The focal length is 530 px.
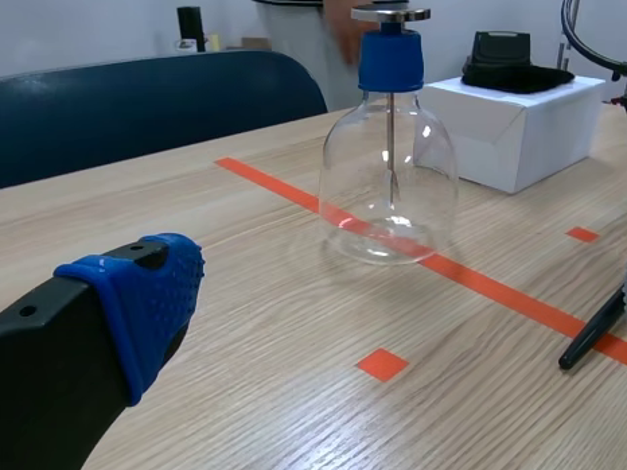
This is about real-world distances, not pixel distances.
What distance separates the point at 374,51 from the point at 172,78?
384 millimetres

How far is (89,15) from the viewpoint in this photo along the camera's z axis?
58.11 inches

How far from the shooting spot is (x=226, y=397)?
0.246 m

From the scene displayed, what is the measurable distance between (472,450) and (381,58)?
21.6cm

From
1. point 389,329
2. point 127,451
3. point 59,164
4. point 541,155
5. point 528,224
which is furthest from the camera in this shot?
point 59,164

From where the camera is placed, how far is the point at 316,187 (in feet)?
1.549

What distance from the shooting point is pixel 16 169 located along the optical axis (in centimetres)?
52.6

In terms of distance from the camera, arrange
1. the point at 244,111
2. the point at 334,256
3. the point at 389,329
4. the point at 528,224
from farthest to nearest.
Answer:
the point at 244,111 → the point at 528,224 → the point at 334,256 → the point at 389,329

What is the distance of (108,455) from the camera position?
219 mm

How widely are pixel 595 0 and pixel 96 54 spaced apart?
78.40 inches

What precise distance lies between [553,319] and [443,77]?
2309 mm

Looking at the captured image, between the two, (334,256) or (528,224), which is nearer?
(334,256)

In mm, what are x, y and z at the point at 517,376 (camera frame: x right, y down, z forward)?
(100, 70, 249)

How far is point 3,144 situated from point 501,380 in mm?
493

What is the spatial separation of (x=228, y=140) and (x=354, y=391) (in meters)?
0.406

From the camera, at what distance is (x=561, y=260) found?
34.7 cm

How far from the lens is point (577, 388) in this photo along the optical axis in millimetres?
239

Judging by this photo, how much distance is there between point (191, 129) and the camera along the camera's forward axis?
24.68 inches

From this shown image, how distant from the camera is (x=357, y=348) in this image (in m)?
0.274

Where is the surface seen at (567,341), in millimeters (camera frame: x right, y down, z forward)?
(137, 57, 271)

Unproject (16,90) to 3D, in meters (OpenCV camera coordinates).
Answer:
(-0.283, -0.137, 0.540)

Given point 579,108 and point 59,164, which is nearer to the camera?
point 579,108
